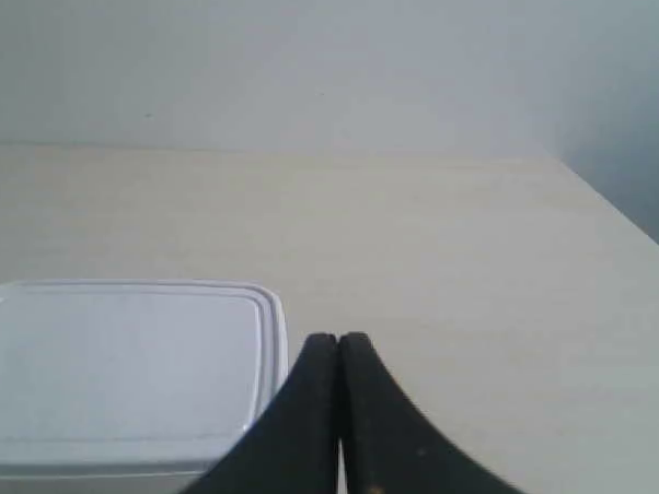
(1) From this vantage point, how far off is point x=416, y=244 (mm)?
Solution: ~538 millimeters.
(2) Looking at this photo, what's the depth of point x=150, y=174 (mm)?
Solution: ~619 millimeters.
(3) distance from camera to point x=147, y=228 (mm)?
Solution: ~522 millimeters.
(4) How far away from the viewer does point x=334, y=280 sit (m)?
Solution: ~0.476 meters.
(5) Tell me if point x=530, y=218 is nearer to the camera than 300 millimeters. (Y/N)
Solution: N.
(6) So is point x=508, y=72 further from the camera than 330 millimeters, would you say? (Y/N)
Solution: Y.
